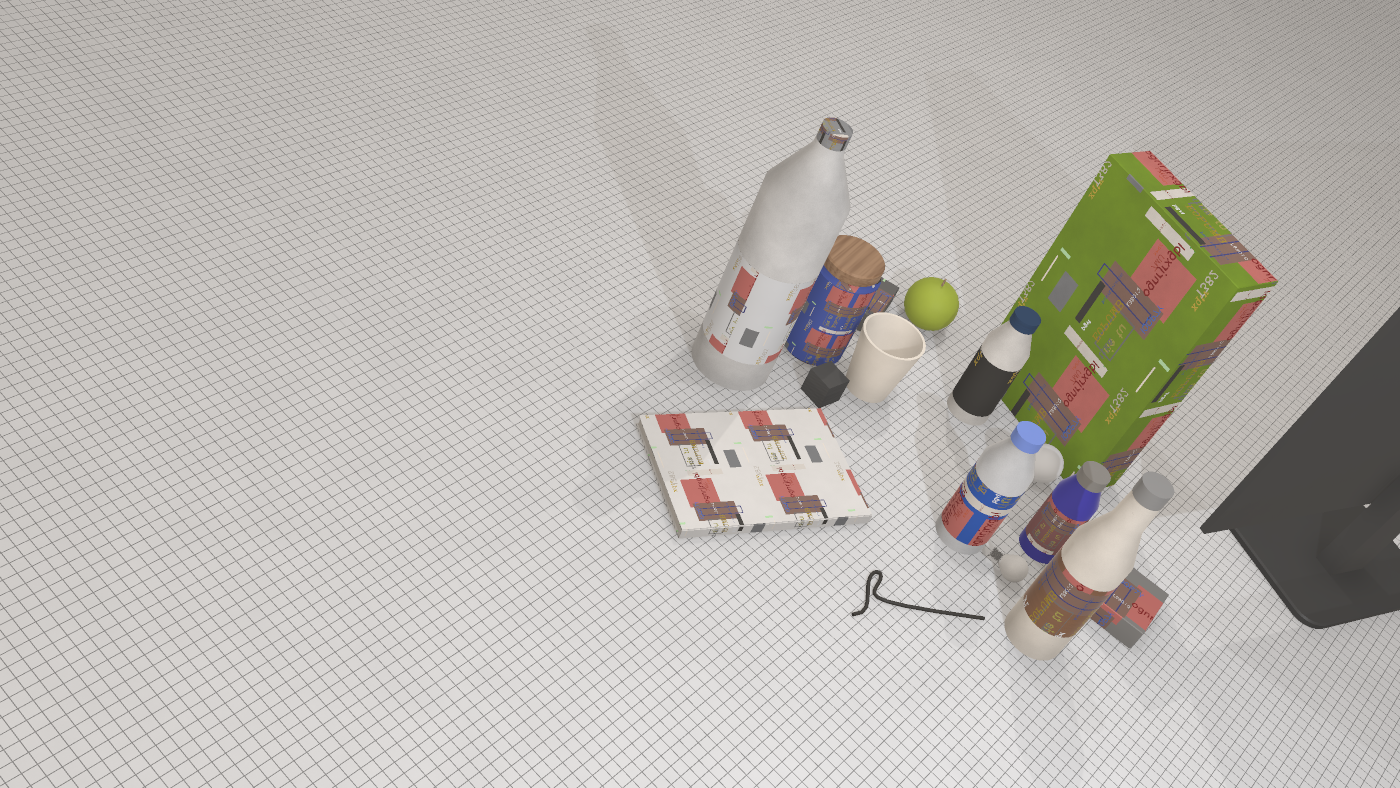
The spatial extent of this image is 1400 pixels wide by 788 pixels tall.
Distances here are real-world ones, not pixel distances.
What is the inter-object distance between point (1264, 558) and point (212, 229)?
1.164 m

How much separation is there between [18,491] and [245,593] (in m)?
0.199

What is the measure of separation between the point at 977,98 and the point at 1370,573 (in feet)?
2.894

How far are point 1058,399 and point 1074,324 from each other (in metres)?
0.088

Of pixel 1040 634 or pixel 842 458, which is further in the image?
pixel 842 458

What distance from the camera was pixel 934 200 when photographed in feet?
5.932

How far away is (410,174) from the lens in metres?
1.514

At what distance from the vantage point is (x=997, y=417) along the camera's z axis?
1.539 m

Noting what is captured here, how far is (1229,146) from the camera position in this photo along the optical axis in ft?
7.171

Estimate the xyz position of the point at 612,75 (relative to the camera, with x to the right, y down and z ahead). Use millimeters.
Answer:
(-114, -414, 1776)

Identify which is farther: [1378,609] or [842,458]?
[1378,609]

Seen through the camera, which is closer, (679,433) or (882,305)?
(679,433)

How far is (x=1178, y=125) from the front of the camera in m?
2.181

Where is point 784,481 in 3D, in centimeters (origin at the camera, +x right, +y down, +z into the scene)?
(8.3, 8.6, 134.9)

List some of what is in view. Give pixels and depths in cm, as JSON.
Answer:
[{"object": "bottle", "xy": [990, 490], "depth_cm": 131.1}, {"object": "box", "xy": [1129, 313], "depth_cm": 138.9}]

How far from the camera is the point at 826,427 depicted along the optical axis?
4.663 ft

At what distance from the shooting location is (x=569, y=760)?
3.550ft

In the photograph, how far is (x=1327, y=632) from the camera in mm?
1462
